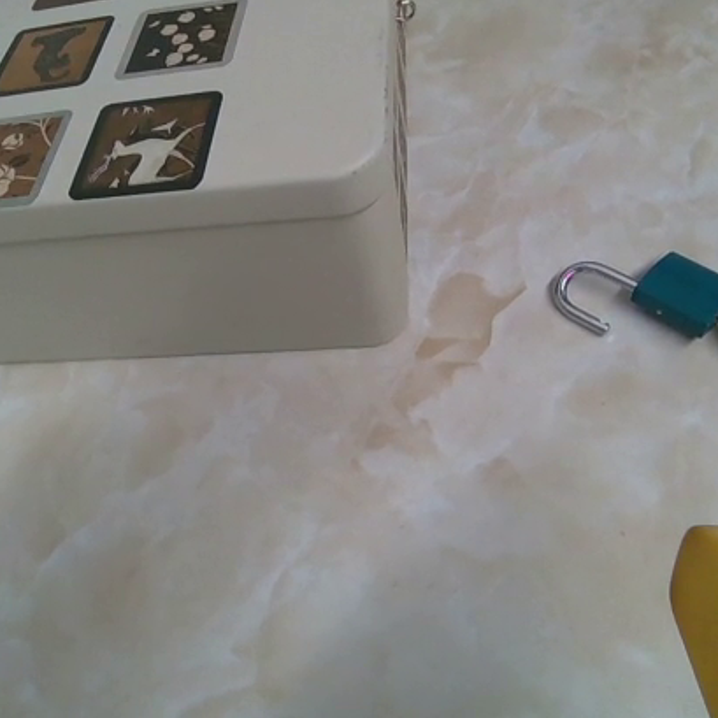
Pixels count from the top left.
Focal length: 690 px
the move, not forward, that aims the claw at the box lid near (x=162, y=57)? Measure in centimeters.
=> Left by 5.3 cm, then up by 4.7 cm.
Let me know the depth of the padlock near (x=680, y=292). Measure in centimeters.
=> 21.4 cm.
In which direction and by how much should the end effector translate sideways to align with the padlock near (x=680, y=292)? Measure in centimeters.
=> Right by 10.9 cm.
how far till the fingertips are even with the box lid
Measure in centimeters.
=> 16.2 cm.
